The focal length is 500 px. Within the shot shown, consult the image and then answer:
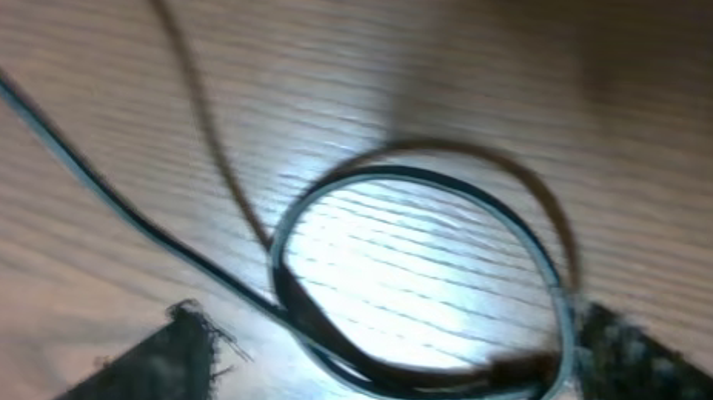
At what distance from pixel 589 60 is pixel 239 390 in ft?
0.552

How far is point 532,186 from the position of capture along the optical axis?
0.481 ft

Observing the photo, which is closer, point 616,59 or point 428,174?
point 616,59

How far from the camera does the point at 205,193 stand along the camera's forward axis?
0.174m

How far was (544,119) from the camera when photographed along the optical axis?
0.459ft

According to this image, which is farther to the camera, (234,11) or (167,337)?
(234,11)

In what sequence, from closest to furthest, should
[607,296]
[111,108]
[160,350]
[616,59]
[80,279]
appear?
[160,350] < [616,59] < [607,296] < [111,108] < [80,279]

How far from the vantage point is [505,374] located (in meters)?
0.168

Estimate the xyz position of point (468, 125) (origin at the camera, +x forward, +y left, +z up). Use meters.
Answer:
(0.146, -0.033, 0.022)

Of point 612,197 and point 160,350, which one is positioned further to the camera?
point 612,197

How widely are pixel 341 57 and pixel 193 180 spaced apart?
67mm

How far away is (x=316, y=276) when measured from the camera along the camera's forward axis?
174mm

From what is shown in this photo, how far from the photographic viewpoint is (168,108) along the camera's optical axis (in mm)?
168

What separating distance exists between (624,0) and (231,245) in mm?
143

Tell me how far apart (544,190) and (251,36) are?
10.1 cm

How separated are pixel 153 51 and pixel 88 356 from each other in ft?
0.421

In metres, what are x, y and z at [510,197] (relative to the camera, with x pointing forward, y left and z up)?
(0.149, -0.047, 0.001)

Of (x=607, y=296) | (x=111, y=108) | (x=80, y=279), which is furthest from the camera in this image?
(x=80, y=279)

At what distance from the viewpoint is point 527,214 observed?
150 millimetres

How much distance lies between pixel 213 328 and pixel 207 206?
0.048 metres

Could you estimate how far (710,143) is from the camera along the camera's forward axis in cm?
13.1

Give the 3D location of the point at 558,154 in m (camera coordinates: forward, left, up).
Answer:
(0.142, -0.059, 0.013)

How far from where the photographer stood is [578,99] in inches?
5.36
